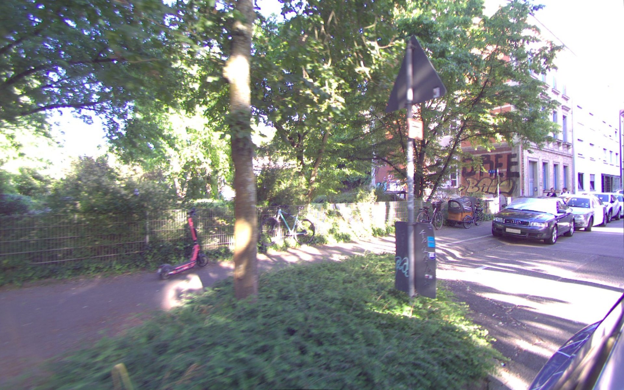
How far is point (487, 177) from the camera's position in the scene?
67.1 feet

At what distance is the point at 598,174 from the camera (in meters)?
30.1

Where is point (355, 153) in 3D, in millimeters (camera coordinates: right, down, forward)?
(2120, -1620, 14431)

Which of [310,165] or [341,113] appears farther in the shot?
[310,165]

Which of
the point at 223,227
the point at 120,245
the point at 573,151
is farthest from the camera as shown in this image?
the point at 573,151

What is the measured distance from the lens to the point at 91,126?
14538mm

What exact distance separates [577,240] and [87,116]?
66.9 feet

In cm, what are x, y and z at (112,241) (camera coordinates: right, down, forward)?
(-391, 98, 646)

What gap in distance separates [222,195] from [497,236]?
9.48m

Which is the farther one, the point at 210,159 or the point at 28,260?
the point at 210,159

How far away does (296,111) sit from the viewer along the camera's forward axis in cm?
412

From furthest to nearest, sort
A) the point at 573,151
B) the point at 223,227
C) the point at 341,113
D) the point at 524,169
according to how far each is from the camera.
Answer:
the point at 573,151 > the point at 524,169 > the point at 223,227 > the point at 341,113

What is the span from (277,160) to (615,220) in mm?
17895

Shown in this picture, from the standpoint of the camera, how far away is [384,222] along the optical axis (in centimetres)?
1265

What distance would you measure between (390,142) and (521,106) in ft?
20.3

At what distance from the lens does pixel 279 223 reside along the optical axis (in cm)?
843

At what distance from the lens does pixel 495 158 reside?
2003 centimetres

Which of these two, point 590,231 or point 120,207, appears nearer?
point 120,207

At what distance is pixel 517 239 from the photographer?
35.6 ft

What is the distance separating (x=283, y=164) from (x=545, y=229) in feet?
27.3

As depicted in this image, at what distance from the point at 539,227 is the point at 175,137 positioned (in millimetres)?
27137

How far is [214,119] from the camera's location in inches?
588

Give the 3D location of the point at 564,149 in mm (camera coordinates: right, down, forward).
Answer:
(18440, -2849, 23202)
